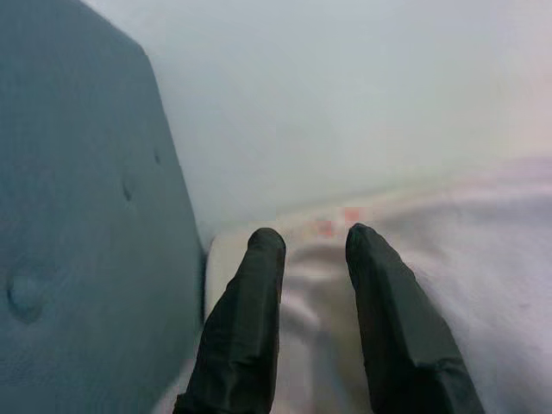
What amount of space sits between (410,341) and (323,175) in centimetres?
84.9

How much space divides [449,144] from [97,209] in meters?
0.84

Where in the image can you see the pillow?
(484, 260)

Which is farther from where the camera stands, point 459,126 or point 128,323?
point 459,126

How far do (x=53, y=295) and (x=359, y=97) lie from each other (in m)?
0.77

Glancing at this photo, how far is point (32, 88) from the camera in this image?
0.28 m

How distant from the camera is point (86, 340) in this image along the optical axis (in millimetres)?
257

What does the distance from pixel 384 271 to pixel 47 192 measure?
27.3cm

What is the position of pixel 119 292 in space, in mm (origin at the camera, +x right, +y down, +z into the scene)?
(-152, 85, 338)

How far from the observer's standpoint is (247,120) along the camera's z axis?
2.673 ft

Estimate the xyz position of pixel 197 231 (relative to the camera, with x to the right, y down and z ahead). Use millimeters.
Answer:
(-192, 64, 848)

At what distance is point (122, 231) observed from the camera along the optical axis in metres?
0.39

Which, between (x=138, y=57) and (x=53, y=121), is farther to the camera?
(x=138, y=57)

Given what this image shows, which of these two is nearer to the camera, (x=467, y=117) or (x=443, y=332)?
(x=443, y=332)

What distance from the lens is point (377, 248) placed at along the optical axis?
85 mm

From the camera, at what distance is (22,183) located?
237 mm

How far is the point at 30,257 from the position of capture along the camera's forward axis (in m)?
0.22

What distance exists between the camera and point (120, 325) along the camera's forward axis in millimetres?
318
